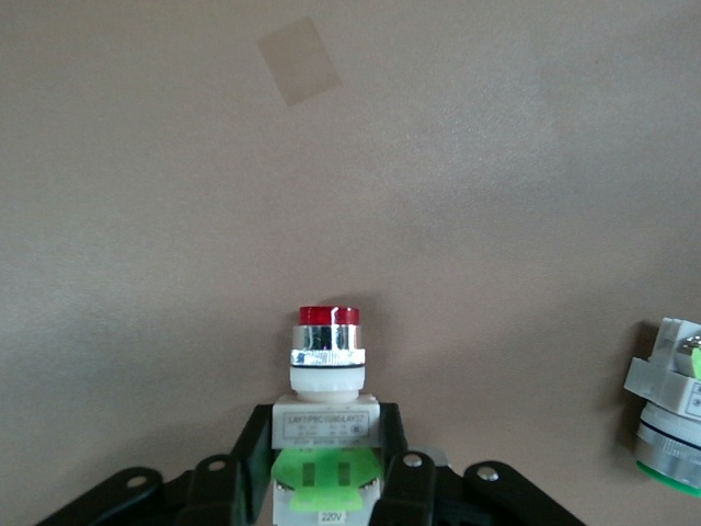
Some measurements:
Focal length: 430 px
**Question:** Along the viewing direction, how far away is point (274, 422)?
**Answer:** 0.153 meters

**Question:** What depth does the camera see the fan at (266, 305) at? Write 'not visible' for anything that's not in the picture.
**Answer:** not visible

**Question:** How far away from the viewer does point (250, 57) sit?
**Answer:** 0.168 meters

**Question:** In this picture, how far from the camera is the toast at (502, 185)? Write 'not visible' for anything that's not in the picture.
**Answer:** not visible

**Question:** Point to a button. Write 'not visible' for anything that's not in the picture.
**Answer:** (326, 378)

